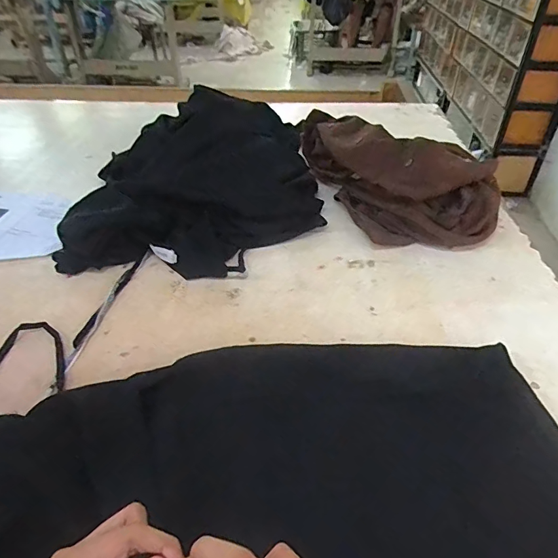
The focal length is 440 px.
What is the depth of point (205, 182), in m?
0.686
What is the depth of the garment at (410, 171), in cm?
79.4
